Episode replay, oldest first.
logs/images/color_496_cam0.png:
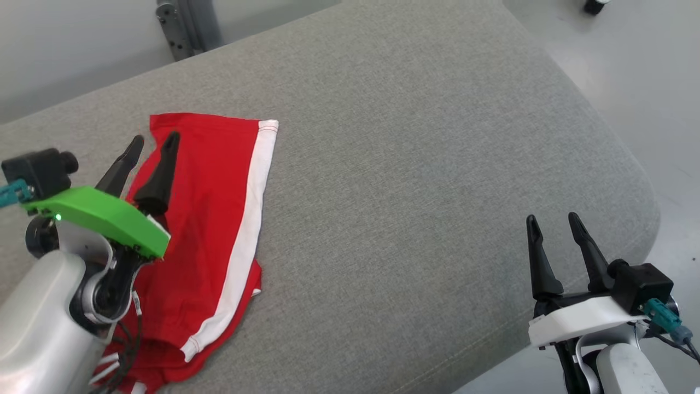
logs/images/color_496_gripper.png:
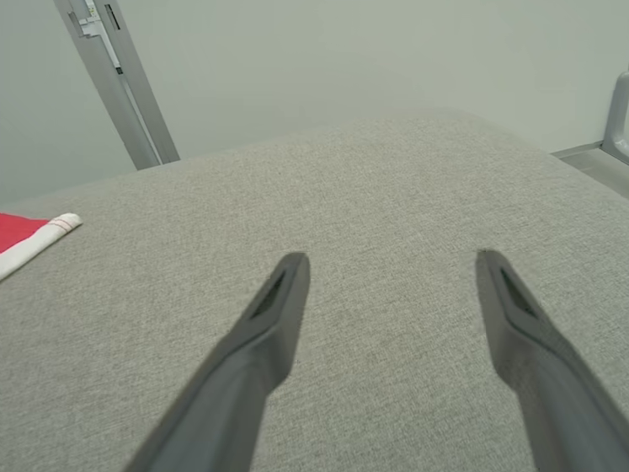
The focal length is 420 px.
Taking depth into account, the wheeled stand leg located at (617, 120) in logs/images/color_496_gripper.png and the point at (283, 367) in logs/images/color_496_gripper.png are 1.119 metres apart.
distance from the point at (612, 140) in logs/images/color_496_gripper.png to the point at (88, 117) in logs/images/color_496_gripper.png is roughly 1.104 metres
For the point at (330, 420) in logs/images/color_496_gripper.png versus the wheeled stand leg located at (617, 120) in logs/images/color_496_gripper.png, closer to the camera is the point at (330, 420) in logs/images/color_496_gripper.png.
